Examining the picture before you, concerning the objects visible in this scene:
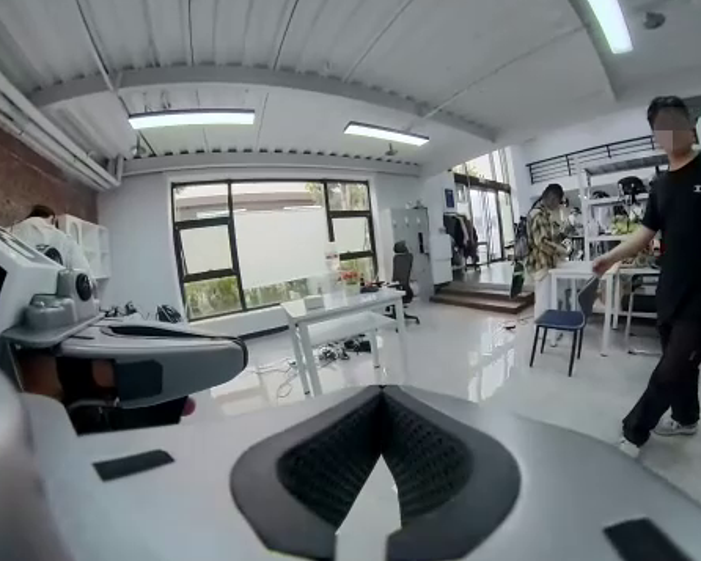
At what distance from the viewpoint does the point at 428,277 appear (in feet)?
15.07

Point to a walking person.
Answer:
(687, 272)

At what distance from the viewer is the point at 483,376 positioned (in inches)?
66.62

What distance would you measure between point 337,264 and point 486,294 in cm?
257.8

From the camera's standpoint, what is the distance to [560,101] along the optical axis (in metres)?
1.94

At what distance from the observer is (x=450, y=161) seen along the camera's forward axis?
407.1cm

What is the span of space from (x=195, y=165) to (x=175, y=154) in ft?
1.23

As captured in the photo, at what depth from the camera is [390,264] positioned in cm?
442.7

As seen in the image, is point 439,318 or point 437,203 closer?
point 439,318

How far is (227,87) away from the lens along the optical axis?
1671mm

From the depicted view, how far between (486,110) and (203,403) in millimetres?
4734

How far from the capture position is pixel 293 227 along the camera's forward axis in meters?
4.22

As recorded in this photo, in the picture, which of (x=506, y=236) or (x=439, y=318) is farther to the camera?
(x=506, y=236)

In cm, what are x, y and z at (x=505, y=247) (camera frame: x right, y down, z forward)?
(357.7, -76.3, 478.8)

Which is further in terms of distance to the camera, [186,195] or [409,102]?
[186,195]

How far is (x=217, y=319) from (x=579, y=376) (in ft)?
14.63

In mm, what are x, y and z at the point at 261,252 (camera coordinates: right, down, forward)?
(-1529, -476, 4025)

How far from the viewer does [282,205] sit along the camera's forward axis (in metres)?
4.13
